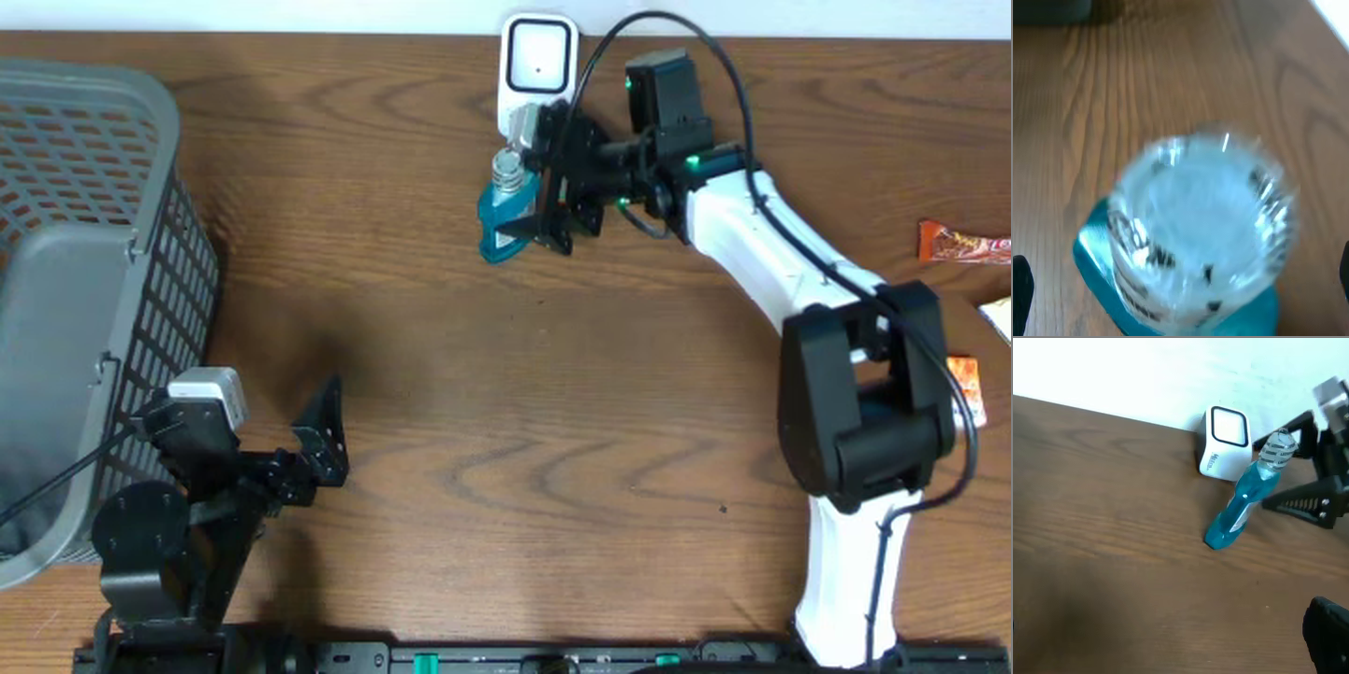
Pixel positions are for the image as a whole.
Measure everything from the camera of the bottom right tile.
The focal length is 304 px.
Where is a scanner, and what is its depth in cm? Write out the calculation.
Location: (1227, 443)
Opposite edges: (1218, 478), (1228, 409)
Apparent size = sqrt((1228 - 1218)**2 + (478 - 409)**2) = 70 px
True size ~ 13.4 cm
Distance from the camera = focal length * true size / apparent size = 304 * 13.4 / 70 = 58.2 cm
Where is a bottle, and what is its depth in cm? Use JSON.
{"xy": [1243, 498], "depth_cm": 36.4}
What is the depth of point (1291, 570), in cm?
44.4
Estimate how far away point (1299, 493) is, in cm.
32.0
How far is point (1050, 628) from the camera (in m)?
0.297
